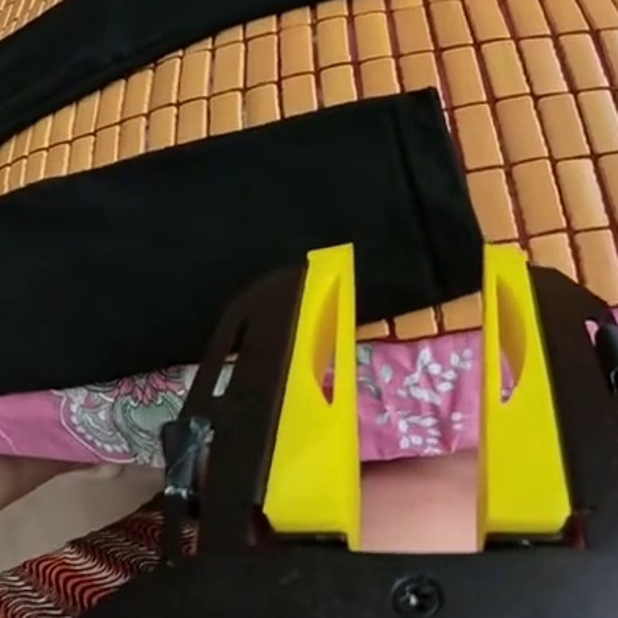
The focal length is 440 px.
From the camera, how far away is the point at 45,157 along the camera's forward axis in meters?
0.319

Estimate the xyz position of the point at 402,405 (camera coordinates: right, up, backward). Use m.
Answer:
(0.048, -0.052, -0.230)

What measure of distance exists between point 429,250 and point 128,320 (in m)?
0.183

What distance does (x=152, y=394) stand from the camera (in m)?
0.271

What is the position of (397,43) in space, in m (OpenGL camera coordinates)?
(0.048, 0.163, -0.237)

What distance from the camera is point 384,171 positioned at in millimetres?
228

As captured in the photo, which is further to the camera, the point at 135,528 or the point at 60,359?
the point at 135,528

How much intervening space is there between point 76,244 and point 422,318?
231mm

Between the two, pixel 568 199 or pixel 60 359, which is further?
pixel 60 359

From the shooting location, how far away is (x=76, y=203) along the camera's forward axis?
29.1 centimetres

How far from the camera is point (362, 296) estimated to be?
8.91 inches

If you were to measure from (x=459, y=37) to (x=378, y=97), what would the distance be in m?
0.066

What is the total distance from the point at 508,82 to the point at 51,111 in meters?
0.353

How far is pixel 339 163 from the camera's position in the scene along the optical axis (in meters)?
0.236

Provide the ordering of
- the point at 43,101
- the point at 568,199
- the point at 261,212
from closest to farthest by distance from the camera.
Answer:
1. the point at 568,199
2. the point at 261,212
3. the point at 43,101

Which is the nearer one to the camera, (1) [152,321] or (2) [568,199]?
(2) [568,199]

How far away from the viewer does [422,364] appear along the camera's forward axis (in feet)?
0.723

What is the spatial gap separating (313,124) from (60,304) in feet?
0.673

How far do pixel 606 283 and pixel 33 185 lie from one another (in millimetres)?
391

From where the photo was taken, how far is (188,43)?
0.940ft

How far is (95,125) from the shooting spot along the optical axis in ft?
1.006

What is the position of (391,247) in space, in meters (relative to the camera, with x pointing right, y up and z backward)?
(0.042, 0.031, -0.223)

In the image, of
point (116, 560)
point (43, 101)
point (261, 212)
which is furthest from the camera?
point (116, 560)
